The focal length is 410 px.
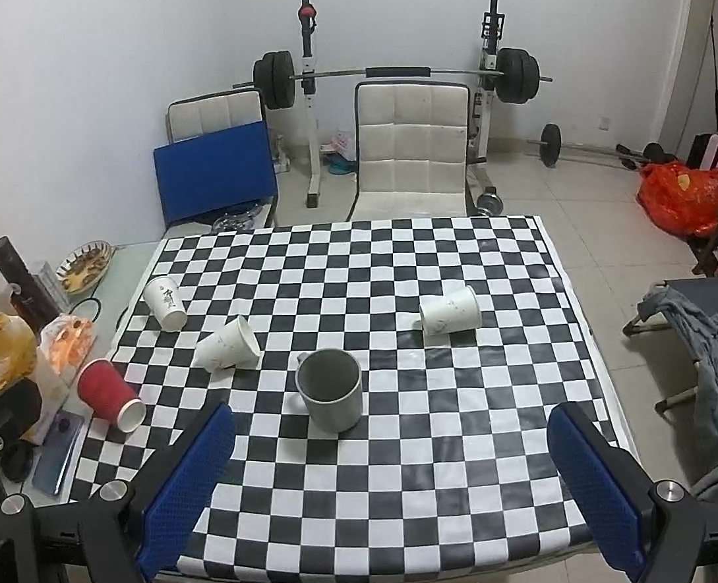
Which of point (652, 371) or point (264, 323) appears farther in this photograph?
point (652, 371)

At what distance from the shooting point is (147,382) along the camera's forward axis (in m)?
0.65

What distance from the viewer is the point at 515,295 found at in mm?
729

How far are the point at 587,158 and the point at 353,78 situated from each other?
177.3 cm

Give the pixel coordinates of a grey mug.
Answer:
(330,389)

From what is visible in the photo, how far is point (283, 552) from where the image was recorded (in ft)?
1.47

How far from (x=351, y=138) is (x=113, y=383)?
2191mm

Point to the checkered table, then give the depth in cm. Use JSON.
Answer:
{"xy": [393, 477], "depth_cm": 51.9}

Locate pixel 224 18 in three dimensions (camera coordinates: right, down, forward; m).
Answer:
(-0.808, -1.561, 1.876)

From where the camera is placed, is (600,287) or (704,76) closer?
(600,287)

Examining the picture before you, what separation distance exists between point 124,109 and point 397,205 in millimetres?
1046

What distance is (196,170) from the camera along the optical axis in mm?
1423

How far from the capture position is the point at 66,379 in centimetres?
62.3

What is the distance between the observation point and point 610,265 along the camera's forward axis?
1784mm

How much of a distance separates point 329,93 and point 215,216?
49.45 inches

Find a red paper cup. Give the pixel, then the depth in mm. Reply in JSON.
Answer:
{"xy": [109, 394], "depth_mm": 550}

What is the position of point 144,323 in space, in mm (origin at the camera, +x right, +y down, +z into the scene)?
(-432, 64, 739)

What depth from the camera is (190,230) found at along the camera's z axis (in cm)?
146.7

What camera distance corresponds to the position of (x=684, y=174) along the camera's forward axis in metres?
1.78

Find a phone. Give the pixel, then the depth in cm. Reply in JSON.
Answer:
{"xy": [57, 457], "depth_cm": 52.6}

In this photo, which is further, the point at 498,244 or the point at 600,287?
the point at 600,287
